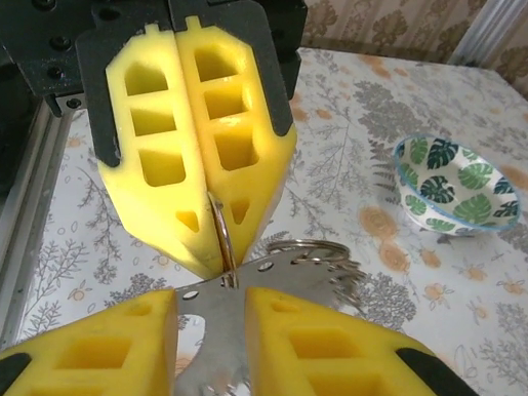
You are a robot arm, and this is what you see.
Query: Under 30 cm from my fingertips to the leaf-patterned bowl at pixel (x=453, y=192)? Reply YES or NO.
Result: NO.
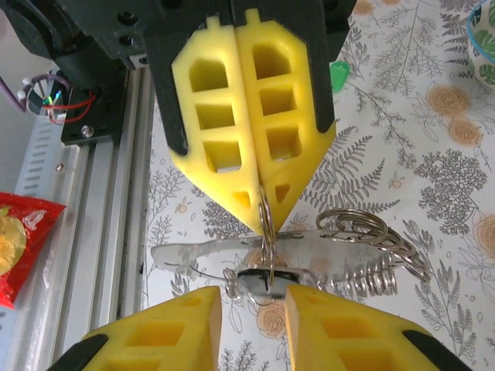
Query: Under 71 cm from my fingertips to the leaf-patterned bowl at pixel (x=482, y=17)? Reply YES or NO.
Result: YES.
